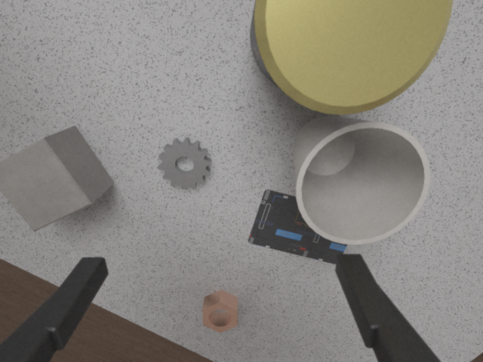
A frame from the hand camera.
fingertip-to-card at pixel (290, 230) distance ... 17.0 centimeters
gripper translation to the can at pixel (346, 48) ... Right 4.7 centimeters, then up 7.0 centimeters, then forward 4.0 centimeters
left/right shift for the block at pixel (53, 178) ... Left 12.1 centimeters
